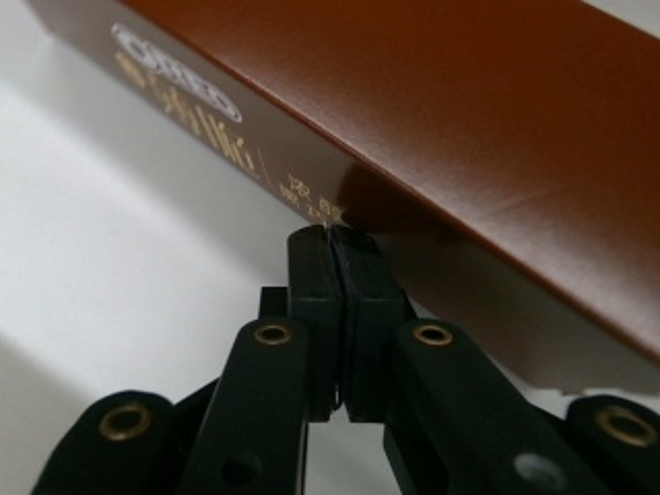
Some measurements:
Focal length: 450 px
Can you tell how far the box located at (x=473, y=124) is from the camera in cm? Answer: 7.1 cm.
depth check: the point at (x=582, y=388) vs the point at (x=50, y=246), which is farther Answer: The point at (x=50, y=246).
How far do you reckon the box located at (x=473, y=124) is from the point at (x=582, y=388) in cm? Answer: 5.1 cm.
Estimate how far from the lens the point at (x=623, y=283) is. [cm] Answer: 7.5 cm.
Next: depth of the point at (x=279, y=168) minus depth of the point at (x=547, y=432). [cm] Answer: 3.9 cm.
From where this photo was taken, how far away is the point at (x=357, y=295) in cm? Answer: 7.5 cm.
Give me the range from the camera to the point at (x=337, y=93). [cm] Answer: 7.1 cm.
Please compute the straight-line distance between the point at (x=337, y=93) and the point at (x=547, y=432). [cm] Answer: 5.4 cm.
